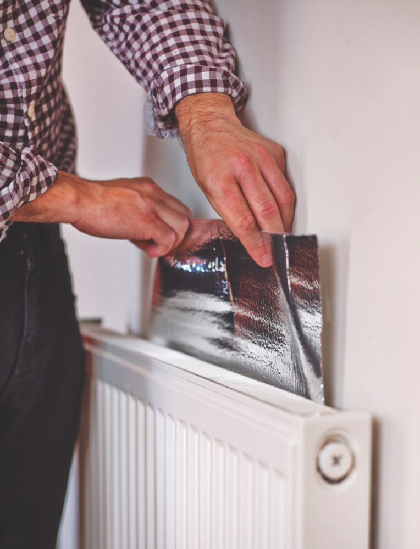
Question: Need depth of the rolled-up shirt cuff at (184, 88) from the camera. [centimeters]
Answer: 106.2 centimetres.

